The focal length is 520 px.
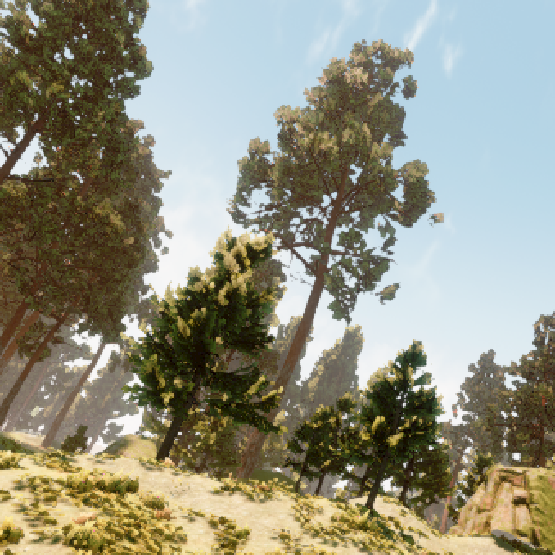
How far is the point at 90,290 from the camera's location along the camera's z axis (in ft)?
156

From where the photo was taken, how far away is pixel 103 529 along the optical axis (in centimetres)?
1033

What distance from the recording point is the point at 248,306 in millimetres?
21388

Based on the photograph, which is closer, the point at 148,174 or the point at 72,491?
the point at 72,491

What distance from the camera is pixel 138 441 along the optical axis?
44.8 m

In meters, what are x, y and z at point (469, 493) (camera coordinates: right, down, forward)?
(11.31, 12.76, 28.20)

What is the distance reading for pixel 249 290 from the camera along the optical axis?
20.9 meters

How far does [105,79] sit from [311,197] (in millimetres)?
26818

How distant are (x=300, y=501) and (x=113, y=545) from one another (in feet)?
19.3

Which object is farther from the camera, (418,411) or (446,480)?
(446,480)

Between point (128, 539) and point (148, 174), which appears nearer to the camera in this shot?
point (128, 539)

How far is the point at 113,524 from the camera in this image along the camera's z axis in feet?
34.4

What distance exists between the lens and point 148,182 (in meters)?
71.9

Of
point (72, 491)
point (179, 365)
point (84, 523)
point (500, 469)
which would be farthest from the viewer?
point (500, 469)

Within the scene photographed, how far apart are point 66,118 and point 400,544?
105 ft

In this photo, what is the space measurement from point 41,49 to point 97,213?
11137 millimetres

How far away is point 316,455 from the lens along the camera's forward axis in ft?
61.2

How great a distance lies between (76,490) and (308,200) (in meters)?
50.3

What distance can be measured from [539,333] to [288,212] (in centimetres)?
3111

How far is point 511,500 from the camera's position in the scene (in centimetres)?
2136

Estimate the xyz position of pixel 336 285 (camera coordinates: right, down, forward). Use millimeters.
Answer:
(5878, 975, 49736)

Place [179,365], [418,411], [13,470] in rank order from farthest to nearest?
[179,365] > [418,411] > [13,470]

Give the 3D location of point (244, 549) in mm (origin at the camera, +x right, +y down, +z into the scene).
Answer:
(-707, 6136, 11350)
